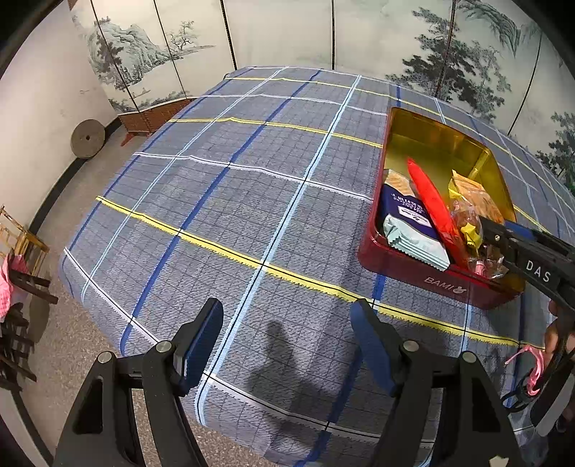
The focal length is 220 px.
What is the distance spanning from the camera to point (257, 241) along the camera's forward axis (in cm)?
20.8

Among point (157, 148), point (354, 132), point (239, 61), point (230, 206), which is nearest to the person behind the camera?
point (230, 206)

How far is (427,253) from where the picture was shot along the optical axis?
5.19 inches

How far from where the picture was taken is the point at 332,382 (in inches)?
5.61

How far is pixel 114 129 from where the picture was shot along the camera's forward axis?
5.999ft

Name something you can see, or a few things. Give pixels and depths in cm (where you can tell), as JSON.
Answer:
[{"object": "tin", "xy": [431, 276], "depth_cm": 15.0}, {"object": "round millstone", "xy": [87, 138]}, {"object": "blue-grey checked cloth", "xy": [234, 187], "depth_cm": 24.4}]

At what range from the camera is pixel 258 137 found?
0.957ft

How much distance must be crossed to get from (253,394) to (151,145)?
0.42 m

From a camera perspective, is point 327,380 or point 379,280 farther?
point 379,280

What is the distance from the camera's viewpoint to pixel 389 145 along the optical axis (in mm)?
269

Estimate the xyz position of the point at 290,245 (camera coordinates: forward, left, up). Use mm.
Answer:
(204, -4, -1)

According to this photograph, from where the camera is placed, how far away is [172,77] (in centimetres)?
99.0

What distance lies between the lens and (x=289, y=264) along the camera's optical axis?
194 mm

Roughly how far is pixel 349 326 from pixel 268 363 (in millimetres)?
71

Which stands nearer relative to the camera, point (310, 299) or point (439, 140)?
point (310, 299)

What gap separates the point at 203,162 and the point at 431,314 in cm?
32.3

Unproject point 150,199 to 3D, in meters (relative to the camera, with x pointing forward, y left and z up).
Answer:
(0.252, 0.183, 0.059)

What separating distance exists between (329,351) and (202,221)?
0.584ft
